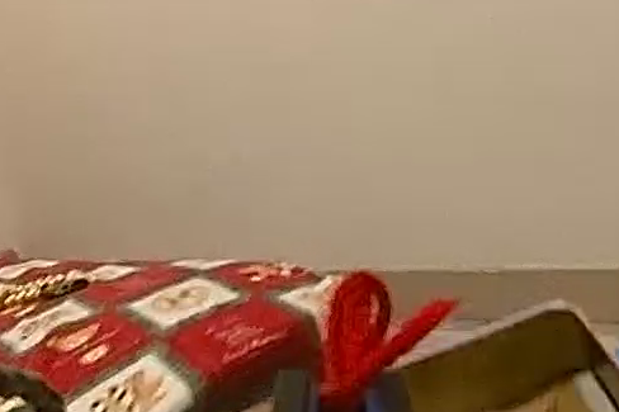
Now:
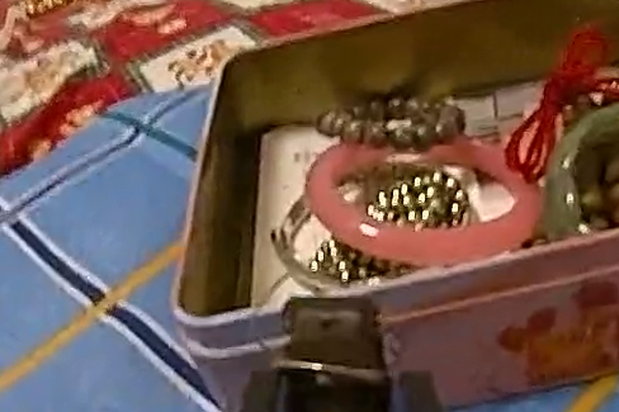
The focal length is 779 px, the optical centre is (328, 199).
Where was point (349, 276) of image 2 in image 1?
out of view
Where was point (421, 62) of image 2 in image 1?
out of view
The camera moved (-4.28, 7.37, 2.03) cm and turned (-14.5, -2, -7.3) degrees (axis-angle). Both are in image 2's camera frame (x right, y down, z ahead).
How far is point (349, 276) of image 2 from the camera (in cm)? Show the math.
In image 1: out of view, so can't triangulate
Depth by eye ≈ 23.9 cm
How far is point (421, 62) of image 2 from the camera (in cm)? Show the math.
In image 1: out of view, so can't triangulate
Depth by eye ≈ 30.8 cm
